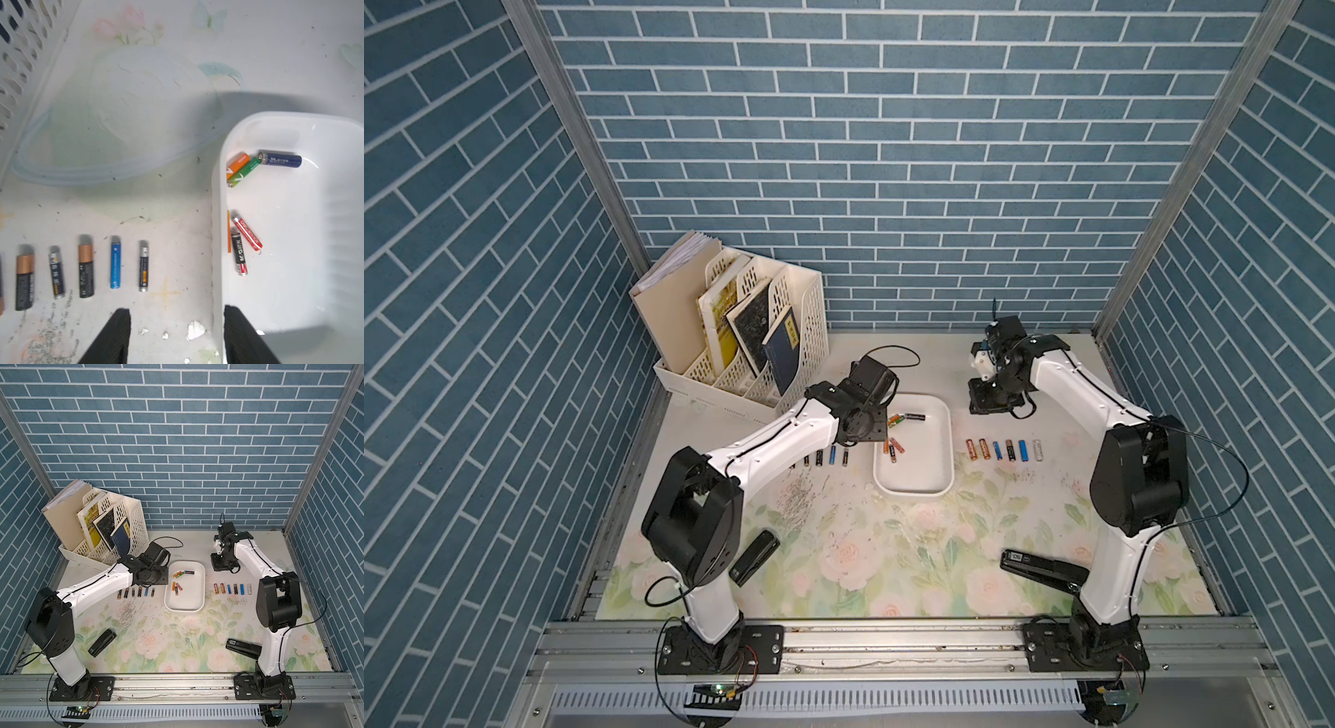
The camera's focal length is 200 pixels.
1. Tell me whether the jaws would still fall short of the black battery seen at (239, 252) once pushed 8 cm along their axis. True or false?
True.
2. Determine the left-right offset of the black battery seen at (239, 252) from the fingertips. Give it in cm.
Right by 6.6 cm.
